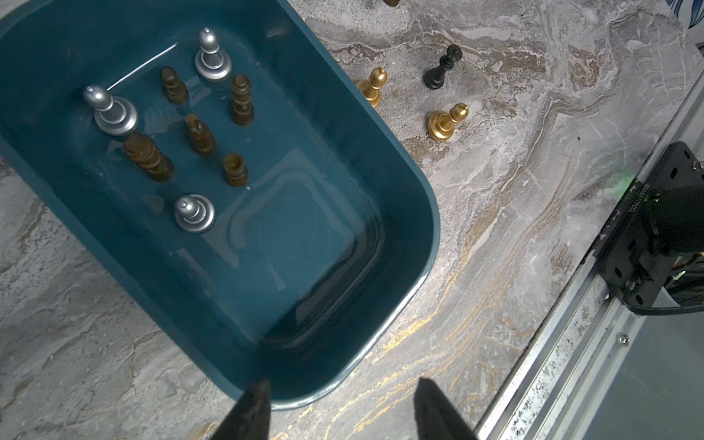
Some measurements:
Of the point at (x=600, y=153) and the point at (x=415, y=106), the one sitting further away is the point at (x=600, y=153).
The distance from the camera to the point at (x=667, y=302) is 339 millimetres.
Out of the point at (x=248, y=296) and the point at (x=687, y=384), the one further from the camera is the point at (x=687, y=384).
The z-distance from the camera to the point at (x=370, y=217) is 255 millimetres.
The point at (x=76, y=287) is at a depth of 195 millimetres.
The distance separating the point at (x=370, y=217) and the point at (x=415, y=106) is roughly 106 millimetres.
